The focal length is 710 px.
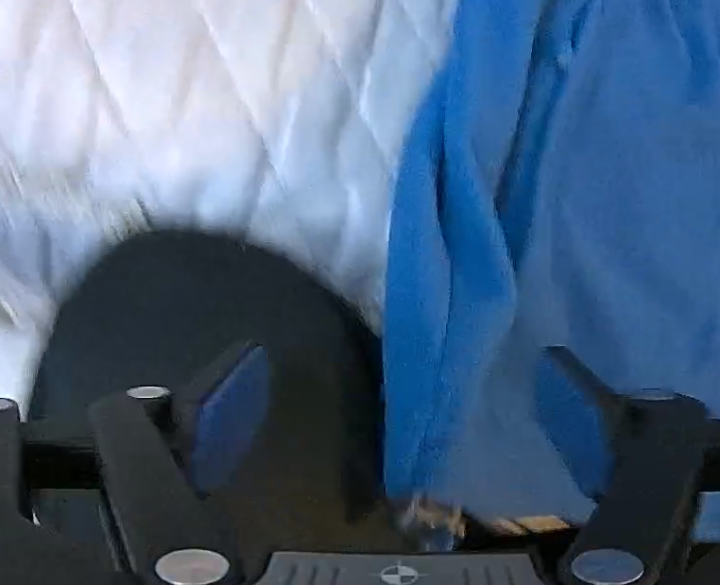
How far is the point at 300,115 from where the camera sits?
267mm

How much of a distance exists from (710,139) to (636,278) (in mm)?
105

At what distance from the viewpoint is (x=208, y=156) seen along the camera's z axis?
25.3cm

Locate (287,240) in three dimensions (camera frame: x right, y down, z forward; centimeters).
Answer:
(-2.7, -1.9, 26.3)

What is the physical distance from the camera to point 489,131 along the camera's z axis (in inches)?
10.42

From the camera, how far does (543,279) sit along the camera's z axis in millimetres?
289

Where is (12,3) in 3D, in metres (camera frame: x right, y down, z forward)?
(-0.131, -0.102, 0.221)

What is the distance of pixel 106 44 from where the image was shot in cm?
23.7

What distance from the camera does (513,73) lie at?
274 millimetres

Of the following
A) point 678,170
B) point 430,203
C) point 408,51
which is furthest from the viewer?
point 678,170

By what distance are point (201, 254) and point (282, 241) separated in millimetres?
36

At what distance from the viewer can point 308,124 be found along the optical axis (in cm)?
26.8

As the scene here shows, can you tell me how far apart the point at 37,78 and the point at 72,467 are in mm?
186

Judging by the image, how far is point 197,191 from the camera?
0.827 ft

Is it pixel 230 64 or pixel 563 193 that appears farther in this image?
pixel 563 193

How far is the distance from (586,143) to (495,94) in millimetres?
65

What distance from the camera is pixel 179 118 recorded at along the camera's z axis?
0.816 feet

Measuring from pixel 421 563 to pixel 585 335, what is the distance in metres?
0.256

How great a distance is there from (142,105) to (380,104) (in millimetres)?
98

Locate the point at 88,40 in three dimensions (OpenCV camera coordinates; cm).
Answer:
(-10.2, -9.0, 23.4)

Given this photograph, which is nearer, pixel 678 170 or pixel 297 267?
pixel 297 267

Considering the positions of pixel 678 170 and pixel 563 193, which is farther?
pixel 678 170

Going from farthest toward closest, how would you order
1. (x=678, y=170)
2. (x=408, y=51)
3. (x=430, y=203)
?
(x=678, y=170), (x=408, y=51), (x=430, y=203)
